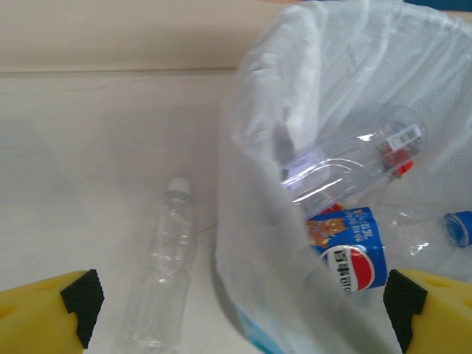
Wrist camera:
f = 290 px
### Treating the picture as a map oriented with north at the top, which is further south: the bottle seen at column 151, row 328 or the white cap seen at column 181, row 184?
the bottle

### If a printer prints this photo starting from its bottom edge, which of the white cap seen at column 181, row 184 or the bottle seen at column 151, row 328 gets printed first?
the bottle

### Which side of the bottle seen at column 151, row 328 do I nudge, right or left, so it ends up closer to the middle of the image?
left

